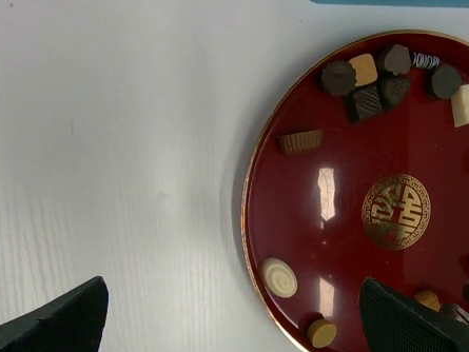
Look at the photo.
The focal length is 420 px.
If the gripper's fingertips can go 10 cm, is the chocolate at (x=338, y=75) close enough to reach in a straight line? Return a boolean.
=> false
in the photo, which way should the gripper shift sideways to get out of the way of the red plate at (x=306, y=209)?
=> left
The red plate at (x=306, y=209) doesn't move. Which direction in the frame, up or down, does the chocolate at (x=338, y=75) have to travel to reach it?
=> down
